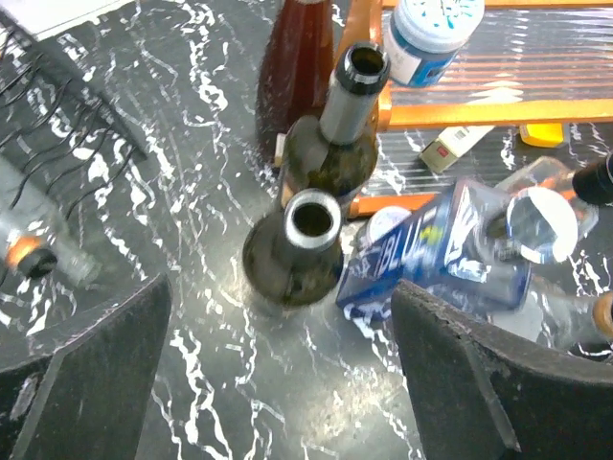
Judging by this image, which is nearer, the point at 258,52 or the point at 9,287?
the point at 9,287

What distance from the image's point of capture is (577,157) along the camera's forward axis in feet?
1.835

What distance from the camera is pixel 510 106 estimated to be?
38.1 centimetres

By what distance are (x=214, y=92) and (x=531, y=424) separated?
52.6 cm

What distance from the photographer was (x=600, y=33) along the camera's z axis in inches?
16.35

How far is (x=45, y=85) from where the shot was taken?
500 mm

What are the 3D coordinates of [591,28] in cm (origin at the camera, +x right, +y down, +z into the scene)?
(27.7, -19.7, 41.6)

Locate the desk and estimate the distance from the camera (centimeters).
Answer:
[202, 393], 44.0 centimeters

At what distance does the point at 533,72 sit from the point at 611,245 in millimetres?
275

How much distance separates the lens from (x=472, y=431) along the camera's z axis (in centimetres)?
8.6

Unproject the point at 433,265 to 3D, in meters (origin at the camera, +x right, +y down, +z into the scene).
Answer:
(0.068, 0.019, 0.226)

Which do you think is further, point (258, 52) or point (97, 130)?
point (258, 52)

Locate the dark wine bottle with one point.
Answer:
(296,259)

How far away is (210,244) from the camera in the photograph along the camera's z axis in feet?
1.570

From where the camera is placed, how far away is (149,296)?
0.126 metres

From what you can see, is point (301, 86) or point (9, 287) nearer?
point (301, 86)

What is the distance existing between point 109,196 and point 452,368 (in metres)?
0.470

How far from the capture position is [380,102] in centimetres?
34.9

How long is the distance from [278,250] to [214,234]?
0.250m
